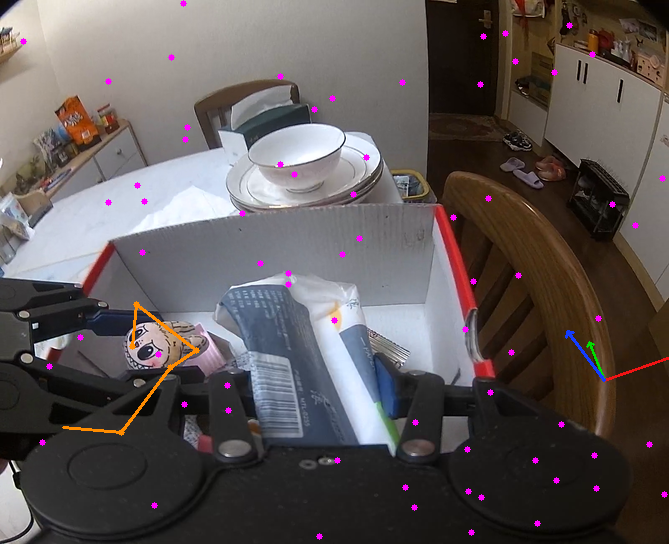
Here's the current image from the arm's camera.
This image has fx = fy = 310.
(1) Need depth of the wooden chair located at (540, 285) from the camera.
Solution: 289 millimetres
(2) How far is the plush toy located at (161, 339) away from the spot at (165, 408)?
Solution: 121 millimetres
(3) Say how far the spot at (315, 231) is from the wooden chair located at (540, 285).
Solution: 257 millimetres
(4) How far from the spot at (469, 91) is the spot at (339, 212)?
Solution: 2942 millimetres
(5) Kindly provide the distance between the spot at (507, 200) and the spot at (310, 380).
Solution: 344 millimetres
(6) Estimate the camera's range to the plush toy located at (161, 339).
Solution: 171 millimetres
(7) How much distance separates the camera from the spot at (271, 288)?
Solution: 133 millimetres
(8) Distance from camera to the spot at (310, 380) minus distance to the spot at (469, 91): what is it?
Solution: -2116 millimetres
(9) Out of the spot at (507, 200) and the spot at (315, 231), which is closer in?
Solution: the spot at (315, 231)
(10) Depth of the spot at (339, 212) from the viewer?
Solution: 208 millimetres
